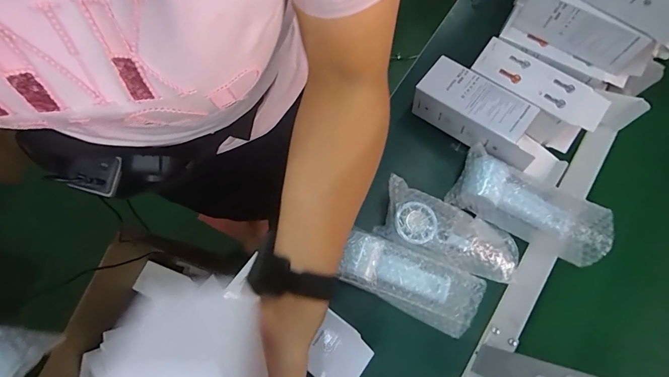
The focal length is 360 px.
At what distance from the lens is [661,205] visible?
0.699 metres

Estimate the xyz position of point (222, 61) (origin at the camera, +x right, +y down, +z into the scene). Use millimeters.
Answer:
(-62, -71, 202)

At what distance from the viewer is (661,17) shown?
17.38 inches

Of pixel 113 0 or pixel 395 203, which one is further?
pixel 395 203

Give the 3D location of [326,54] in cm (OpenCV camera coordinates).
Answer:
(-0.6, -10.9, 29.6)

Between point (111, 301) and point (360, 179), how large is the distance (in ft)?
2.382

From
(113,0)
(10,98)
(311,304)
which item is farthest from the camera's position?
(311,304)

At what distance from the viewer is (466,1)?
0.694 metres

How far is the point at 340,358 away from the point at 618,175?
2.393 ft

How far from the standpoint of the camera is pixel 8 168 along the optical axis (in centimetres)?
138.4

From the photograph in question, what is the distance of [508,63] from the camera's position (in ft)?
1.807

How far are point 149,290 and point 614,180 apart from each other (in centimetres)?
105.1

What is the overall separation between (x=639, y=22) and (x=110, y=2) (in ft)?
1.920

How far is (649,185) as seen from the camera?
0.725 m

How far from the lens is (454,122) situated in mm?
549

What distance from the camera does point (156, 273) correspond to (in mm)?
840

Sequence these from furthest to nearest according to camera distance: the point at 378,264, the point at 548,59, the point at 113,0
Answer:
the point at 548,59 > the point at 378,264 > the point at 113,0

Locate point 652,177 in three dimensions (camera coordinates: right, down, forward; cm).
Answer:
(62.8, -2.2, 71.9)

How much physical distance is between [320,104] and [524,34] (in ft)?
1.387

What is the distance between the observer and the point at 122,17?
0.173 metres

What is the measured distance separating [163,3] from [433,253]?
41.3cm

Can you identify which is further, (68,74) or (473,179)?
(473,179)

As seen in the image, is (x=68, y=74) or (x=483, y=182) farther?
(x=483, y=182)
